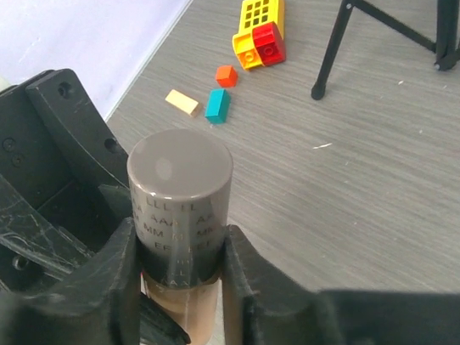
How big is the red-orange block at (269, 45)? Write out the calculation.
Physical size ≈ 6.1 cm
Edges: (263, 24), (275, 63)
Apparent size = √((275 - 263)² + (63 - 24)²) = 41 px
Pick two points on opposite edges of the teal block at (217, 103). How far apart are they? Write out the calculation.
Physical size ≈ 5.7 cm
Edges: (214, 123), (221, 88)
Apparent size = √((221 - 214)² + (123 - 88)²) = 36 px
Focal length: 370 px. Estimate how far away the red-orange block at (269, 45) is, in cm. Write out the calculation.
Depth = focal length · physical size / apparent size = 370 · 6.1 / 41 = 55.0 cm
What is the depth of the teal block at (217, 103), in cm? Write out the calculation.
Depth = focal length · physical size / apparent size = 370 · 5.7 / 36 = 58.6 cm
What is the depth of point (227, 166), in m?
0.101
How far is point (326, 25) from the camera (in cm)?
55.7
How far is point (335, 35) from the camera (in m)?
0.407
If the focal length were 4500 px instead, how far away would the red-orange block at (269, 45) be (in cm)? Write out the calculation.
Depth = focal length · physical size / apparent size = 4500 · 6.1 / 41 = 669.5 cm
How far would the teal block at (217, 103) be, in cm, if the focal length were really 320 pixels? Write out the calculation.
Depth = focal length · physical size / apparent size = 320 · 5.7 / 36 = 50.7 cm
